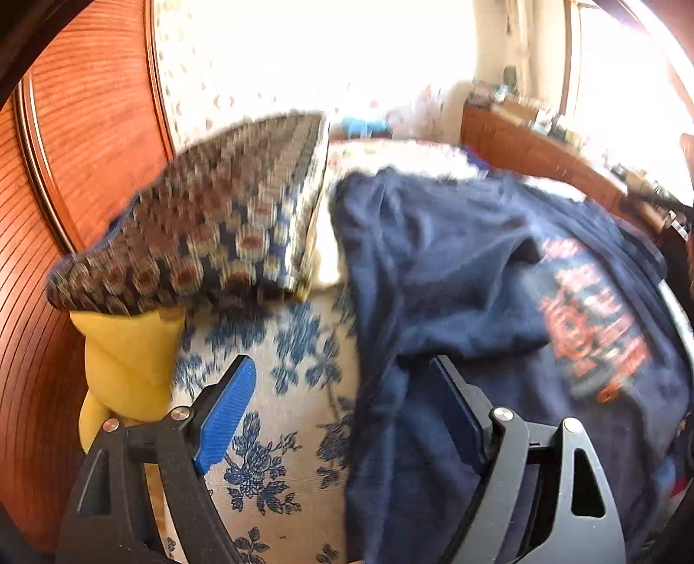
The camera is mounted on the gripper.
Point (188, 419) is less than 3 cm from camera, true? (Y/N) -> N
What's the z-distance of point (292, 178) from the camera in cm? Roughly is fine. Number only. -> 15
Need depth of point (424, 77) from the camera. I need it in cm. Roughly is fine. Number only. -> 145
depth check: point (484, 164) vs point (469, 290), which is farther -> point (484, 164)
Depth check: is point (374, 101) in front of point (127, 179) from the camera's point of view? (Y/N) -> N
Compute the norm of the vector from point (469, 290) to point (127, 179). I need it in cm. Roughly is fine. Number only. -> 92
